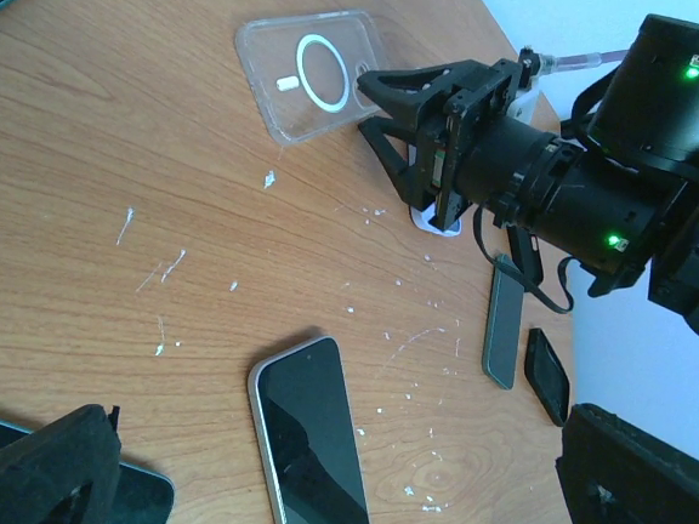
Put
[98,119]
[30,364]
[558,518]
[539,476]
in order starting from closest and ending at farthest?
[30,364] < [98,119] < [539,476] < [558,518]

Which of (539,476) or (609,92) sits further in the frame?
(539,476)

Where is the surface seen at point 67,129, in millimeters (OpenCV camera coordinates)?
(-120, -56, 195)

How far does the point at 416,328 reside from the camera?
1.328ft

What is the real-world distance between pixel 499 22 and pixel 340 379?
0.585m

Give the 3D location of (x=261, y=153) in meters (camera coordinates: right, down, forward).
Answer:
(-0.053, -0.065, 0.283)

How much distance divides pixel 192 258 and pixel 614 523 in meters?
0.206

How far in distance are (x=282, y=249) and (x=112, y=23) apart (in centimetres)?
14.5

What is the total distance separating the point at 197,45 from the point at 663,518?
0.272 meters

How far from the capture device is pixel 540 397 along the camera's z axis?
0.630 meters

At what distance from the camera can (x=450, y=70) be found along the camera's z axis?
29.7 centimetres

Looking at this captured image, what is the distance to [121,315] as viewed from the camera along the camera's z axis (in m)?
0.206

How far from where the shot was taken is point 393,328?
1.238ft

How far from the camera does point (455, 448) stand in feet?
1.439

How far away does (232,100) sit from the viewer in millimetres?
269

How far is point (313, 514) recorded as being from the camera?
10.95 inches

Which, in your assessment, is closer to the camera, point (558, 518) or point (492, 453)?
point (492, 453)

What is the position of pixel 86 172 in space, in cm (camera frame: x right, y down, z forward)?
(-11.4, -3.9, 20.0)

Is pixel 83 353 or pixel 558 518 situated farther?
pixel 558 518

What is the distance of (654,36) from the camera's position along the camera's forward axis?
0.212 meters

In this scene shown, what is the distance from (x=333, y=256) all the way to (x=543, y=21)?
0.542 metres

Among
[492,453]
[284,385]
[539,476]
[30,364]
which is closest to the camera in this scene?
[30,364]

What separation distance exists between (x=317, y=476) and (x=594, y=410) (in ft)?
0.756
